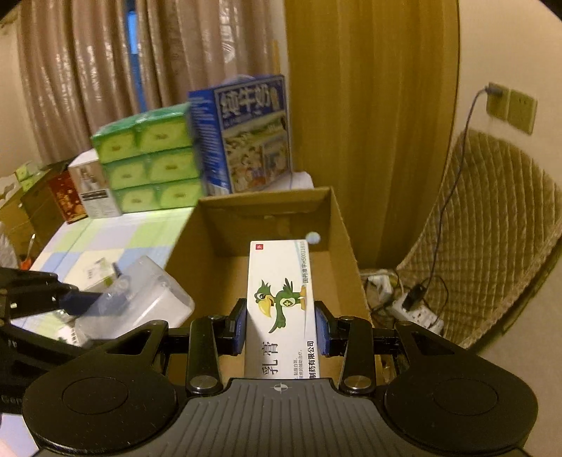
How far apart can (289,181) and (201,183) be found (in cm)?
22.2

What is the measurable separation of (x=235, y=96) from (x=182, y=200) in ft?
0.88

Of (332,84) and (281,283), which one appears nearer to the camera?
(281,283)

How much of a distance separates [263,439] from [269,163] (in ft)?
2.04

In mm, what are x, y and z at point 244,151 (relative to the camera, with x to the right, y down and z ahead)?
(-76, -196, 536)

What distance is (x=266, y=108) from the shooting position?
1.752ft

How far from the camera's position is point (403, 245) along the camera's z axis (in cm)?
88.2

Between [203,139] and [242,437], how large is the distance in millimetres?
556

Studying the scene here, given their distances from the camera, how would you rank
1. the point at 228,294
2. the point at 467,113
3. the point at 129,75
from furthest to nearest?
the point at 129,75 → the point at 467,113 → the point at 228,294

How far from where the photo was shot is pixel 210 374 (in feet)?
0.20

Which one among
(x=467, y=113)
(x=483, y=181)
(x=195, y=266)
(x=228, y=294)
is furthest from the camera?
(x=467, y=113)

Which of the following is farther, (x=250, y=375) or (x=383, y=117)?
(x=383, y=117)

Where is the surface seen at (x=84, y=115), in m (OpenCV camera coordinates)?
(-1.187, -0.773, 1.125)

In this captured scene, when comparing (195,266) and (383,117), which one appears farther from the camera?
(383,117)

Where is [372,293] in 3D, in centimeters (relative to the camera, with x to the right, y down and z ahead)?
(26.4, 14.3, 71.5)

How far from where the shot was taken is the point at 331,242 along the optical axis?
40.9cm

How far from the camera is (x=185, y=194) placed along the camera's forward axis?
0.57 m

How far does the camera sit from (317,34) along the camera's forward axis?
1.504 ft

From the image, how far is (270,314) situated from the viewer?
0.12 m

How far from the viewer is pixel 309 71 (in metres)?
0.52

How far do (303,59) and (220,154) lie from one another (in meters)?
0.30

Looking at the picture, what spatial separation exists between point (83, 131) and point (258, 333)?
1744 mm

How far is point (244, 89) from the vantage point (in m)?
0.46
